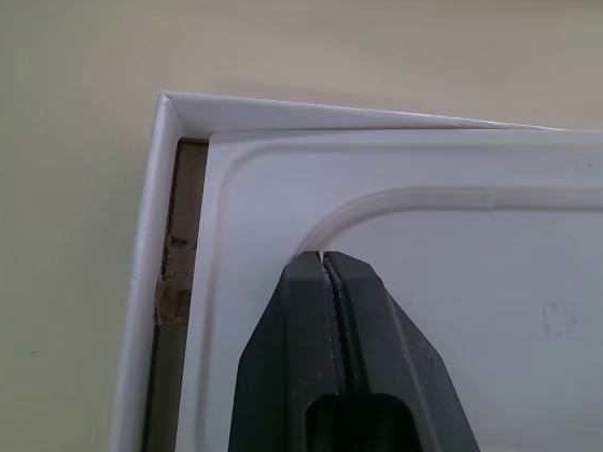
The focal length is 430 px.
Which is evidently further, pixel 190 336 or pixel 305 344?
pixel 190 336

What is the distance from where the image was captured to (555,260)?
0.109m

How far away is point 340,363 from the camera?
6.3 cm

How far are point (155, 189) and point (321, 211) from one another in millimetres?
40

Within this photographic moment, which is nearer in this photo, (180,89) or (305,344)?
(305,344)

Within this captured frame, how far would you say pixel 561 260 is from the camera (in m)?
0.109

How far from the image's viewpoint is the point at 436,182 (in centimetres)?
11.1

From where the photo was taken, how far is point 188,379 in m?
0.085

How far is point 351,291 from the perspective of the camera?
7.3 centimetres

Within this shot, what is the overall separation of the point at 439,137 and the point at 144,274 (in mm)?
82

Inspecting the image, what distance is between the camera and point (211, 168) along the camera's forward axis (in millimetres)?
106

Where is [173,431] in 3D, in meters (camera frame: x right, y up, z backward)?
(-0.026, -0.042, -0.084)

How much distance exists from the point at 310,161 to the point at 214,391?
6.0cm

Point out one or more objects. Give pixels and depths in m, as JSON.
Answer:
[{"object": "insert", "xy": [462, 250], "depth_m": 0.108}]

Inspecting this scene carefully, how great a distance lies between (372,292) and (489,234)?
0.173ft

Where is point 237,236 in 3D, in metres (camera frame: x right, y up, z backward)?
(-0.015, -0.002, -0.100)

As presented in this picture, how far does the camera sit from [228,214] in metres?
0.102

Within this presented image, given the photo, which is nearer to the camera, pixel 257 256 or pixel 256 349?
pixel 256 349
